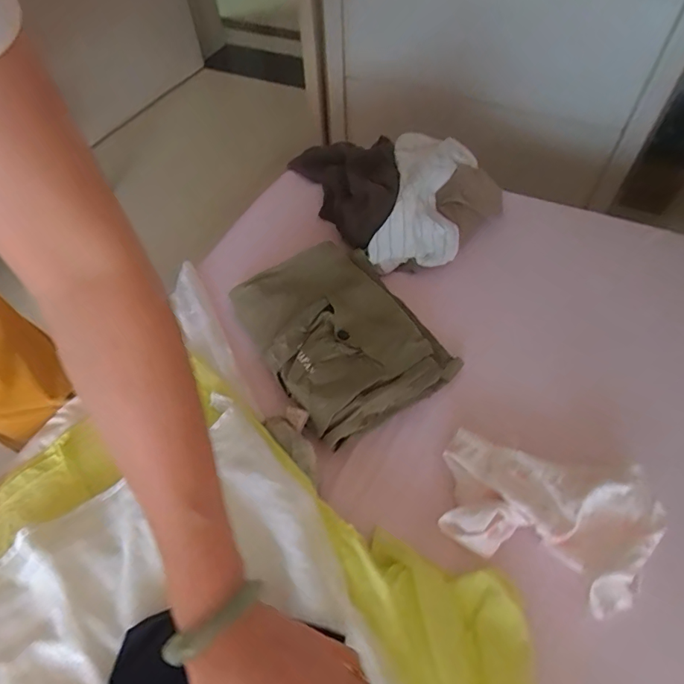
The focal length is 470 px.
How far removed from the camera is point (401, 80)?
1.18m

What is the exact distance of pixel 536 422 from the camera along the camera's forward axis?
1135 mm

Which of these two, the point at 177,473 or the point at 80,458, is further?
the point at 80,458

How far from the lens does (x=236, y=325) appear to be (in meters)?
0.66

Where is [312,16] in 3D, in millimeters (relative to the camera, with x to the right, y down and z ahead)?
(-67, -742, 1076)

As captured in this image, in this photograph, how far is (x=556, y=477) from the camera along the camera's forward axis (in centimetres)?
49.2

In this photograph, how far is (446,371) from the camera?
0.60 meters

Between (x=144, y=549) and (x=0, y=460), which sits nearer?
(x=144, y=549)

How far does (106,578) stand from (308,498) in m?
0.20

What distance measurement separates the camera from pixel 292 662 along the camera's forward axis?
27.9cm

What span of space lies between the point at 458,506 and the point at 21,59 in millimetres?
497

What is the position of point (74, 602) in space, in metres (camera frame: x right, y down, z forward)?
(-0.241, 0.234, 0.425)

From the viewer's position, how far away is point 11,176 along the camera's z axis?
24.1 cm

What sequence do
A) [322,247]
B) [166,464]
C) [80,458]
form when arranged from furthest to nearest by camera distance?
[322,247] > [80,458] > [166,464]

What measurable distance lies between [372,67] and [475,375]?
804 mm

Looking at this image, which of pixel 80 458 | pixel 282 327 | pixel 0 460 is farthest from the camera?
pixel 0 460

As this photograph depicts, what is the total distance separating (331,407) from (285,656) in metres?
0.29

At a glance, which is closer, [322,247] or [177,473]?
[177,473]

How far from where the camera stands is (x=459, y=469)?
1.726ft

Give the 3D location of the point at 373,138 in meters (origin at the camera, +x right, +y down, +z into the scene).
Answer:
(0.086, -0.556, 1.288)

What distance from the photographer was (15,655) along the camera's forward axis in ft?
1.35

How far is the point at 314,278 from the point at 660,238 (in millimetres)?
611

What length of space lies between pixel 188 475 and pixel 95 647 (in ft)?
0.84
